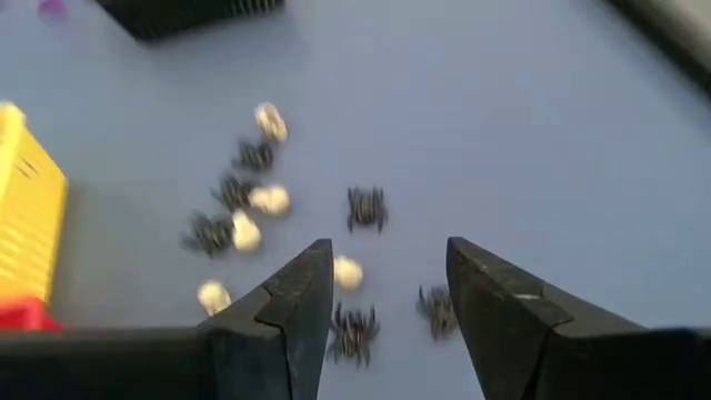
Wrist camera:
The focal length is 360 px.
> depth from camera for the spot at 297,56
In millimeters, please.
301 mm
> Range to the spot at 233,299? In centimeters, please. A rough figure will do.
20 cm
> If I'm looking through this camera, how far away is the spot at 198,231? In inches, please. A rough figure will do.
9 in
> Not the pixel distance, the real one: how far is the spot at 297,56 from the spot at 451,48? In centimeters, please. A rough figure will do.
13 cm
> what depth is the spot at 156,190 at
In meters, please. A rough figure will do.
0.24 m
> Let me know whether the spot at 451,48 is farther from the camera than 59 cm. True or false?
False
